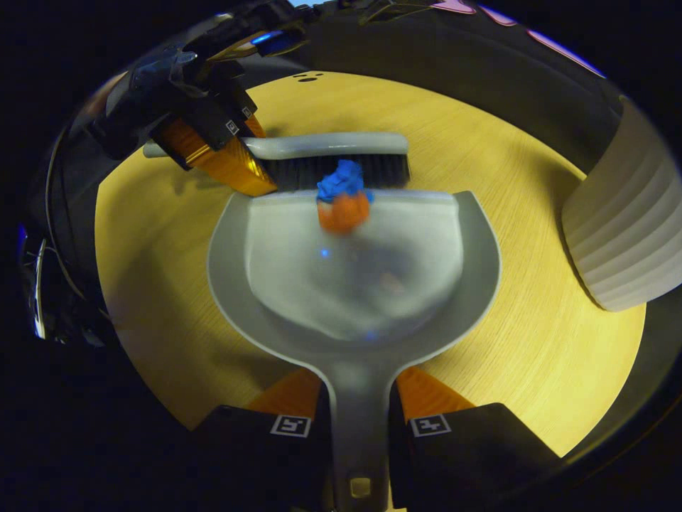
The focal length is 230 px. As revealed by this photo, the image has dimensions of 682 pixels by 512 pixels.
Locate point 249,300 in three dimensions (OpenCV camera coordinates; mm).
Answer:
(-67, 36, 153)

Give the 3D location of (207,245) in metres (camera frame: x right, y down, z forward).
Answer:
(-0.135, -0.012, 0.200)

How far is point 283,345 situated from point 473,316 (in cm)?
11.7

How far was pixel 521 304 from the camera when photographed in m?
0.143

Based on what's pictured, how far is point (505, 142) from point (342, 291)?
37.1 centimetres

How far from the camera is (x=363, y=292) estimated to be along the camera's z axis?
0.161 metres

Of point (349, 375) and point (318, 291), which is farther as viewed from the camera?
point (318, 291)

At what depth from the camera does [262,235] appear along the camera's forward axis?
18.6cm

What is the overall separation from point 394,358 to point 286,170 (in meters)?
0.188

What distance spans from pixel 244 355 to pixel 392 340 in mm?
114

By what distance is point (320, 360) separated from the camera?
0.120 metres

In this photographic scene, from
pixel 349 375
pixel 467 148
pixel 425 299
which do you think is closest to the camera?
pixel 349 375

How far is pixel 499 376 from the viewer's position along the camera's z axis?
0.386 feet

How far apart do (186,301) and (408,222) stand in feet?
0.710

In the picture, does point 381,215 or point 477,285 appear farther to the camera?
point 381,215

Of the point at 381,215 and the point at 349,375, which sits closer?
the point at 349,375

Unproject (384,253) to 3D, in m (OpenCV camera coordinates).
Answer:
(0.033, -0.002, 0.172)

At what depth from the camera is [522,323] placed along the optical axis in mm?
135

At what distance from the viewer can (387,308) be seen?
0.505ft

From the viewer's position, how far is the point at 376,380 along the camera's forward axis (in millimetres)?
103

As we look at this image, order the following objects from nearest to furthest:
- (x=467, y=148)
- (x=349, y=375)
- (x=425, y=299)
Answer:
(x=349, y=375)
(x=425, y=299)
(x=467, y=148)

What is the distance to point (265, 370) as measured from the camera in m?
0.144

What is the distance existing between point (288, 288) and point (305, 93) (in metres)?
0.474
